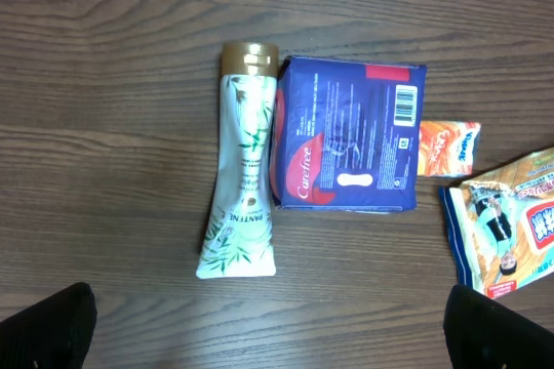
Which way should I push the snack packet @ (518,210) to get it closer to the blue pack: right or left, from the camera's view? Left
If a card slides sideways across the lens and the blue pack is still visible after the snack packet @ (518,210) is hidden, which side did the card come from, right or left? Right
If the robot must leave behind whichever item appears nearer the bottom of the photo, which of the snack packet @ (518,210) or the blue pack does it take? The blue pack
